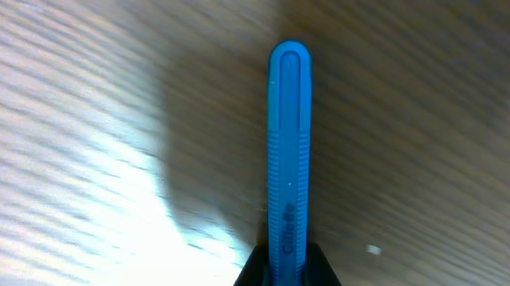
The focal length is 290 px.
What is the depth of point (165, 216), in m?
0.088
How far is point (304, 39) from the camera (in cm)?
7.0
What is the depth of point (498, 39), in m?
0.071
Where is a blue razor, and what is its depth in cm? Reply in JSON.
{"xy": [289, 97], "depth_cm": 6.7}
